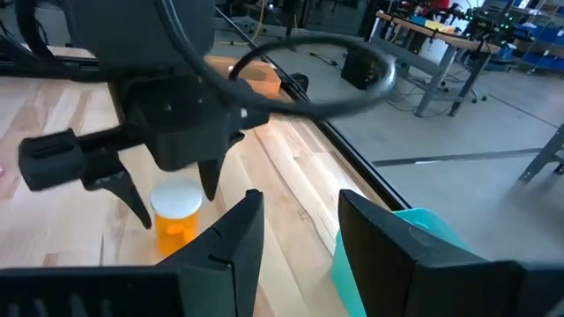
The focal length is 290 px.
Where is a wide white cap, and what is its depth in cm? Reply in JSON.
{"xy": [177, 194], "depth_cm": 26.3}
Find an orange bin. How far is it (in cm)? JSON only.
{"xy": [259, 69], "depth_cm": 62.8}
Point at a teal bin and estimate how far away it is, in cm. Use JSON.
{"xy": [419, 217], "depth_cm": 31.3}
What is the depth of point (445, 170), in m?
2.258
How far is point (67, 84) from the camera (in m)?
0.525
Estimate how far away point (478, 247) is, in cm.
159.7
